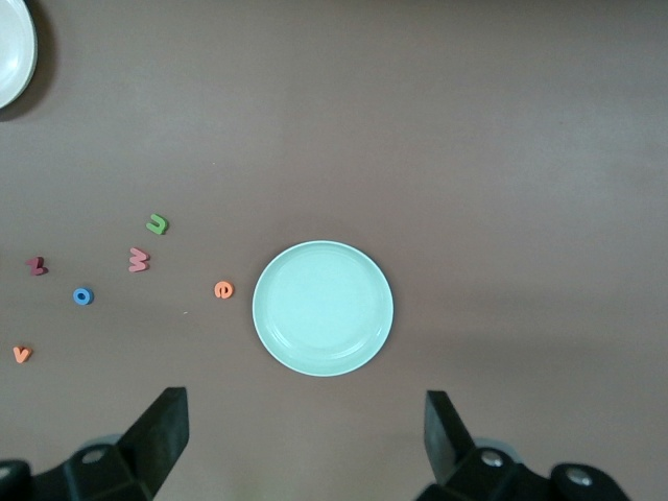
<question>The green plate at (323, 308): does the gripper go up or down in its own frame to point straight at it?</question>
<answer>down</answer>
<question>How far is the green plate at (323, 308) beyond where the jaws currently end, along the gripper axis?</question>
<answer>421 mm</answer>
